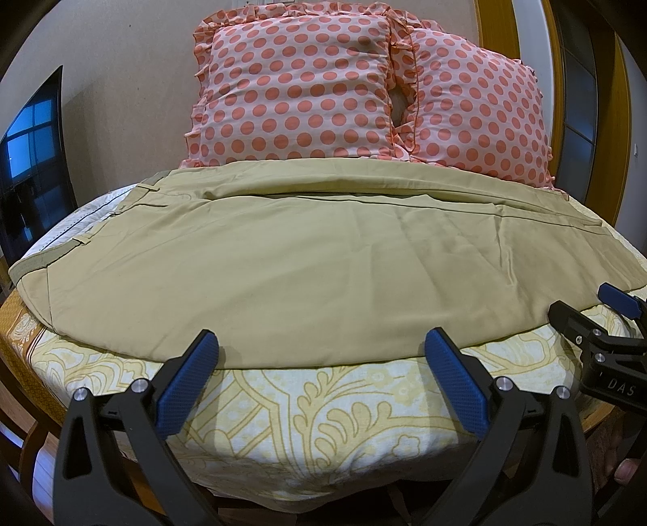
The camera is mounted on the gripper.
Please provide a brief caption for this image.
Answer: Grippers facing tan trousers and polka-dot pillows
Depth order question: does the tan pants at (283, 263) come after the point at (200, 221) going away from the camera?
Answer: no
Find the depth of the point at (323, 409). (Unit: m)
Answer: 0.093
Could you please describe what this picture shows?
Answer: A pair of tan trousers lies across a surface covered with a patterned cloth, with two polka-dot pillows behind it and black grippers with blue pads in the foreground.
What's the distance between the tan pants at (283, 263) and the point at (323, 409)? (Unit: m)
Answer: 0.101
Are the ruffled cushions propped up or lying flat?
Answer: Propped up
